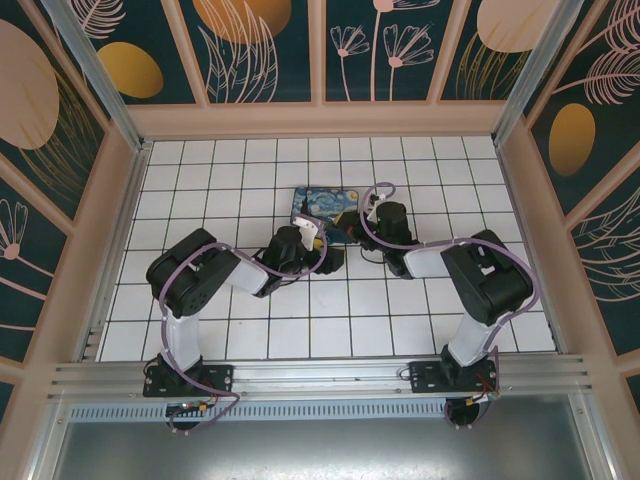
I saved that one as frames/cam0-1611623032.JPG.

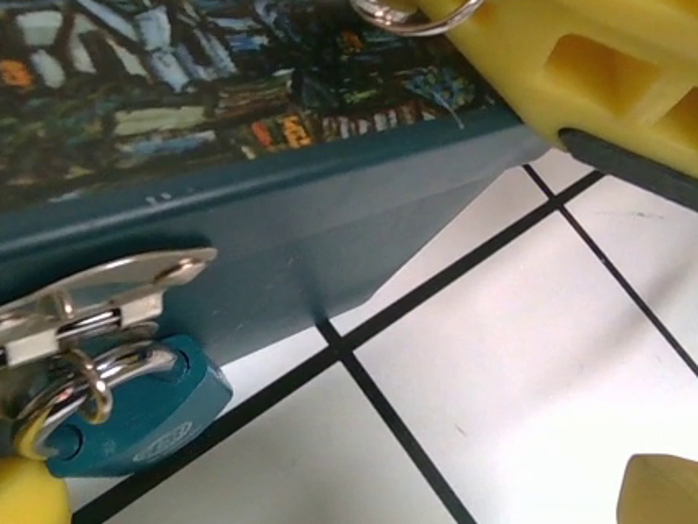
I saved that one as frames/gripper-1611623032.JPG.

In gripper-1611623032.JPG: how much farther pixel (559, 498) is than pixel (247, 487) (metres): 0.03
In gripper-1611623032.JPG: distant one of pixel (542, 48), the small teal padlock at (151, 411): small teal padlock at (151, 411)
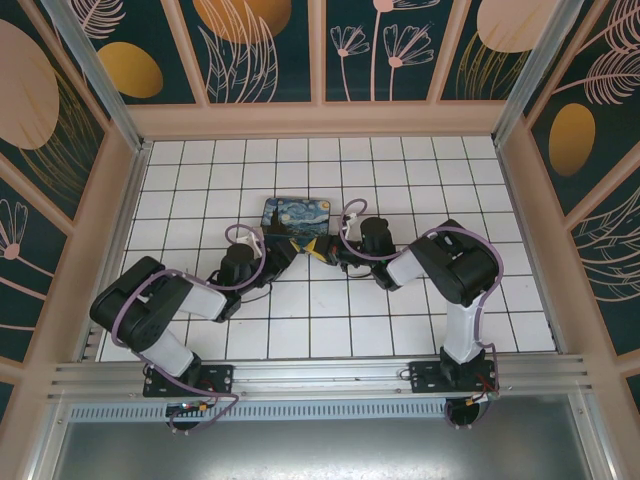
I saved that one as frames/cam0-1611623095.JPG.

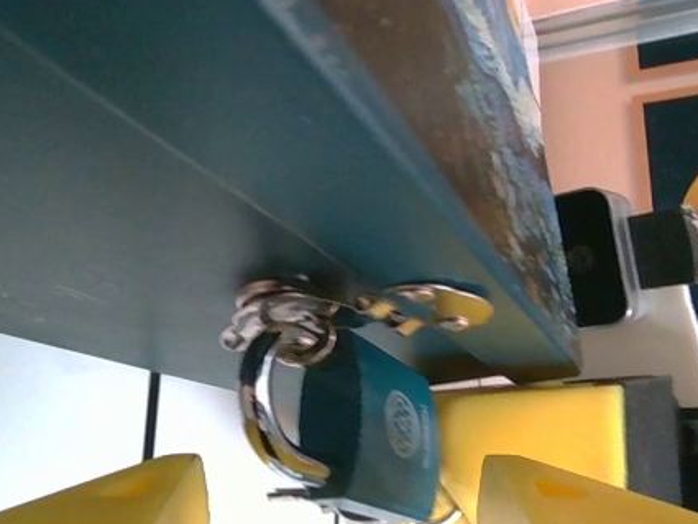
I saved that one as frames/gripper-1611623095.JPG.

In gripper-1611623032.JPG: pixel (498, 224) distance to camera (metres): 0.19
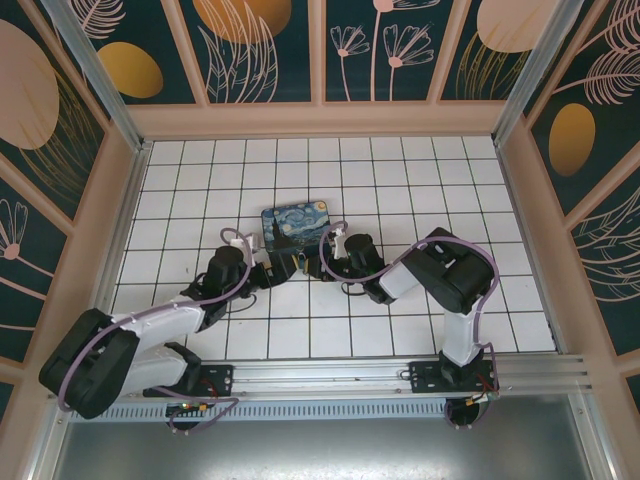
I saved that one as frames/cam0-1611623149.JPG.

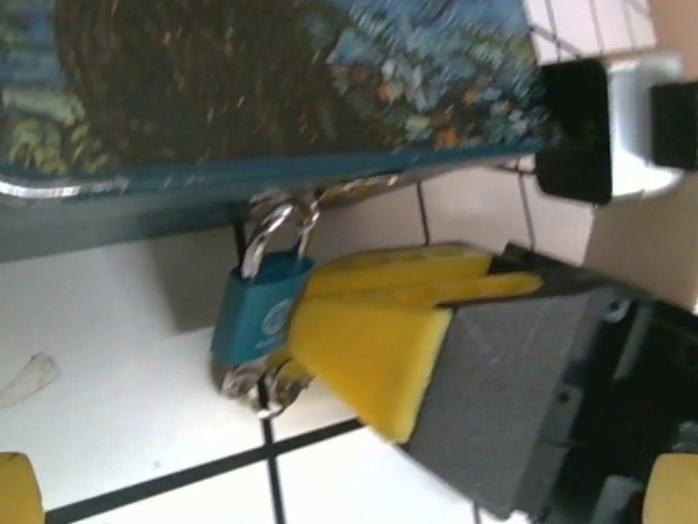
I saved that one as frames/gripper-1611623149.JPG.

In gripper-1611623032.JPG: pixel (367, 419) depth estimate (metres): 0.14
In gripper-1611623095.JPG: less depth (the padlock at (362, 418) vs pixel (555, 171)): padlock at (362, 418)
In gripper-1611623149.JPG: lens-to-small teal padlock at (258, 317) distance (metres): 0.16
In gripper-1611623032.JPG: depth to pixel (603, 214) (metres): 0.21
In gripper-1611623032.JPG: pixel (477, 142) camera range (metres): 0.07
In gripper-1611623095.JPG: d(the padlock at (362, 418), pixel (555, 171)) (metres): 0.74
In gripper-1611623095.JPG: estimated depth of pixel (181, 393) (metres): 0.16
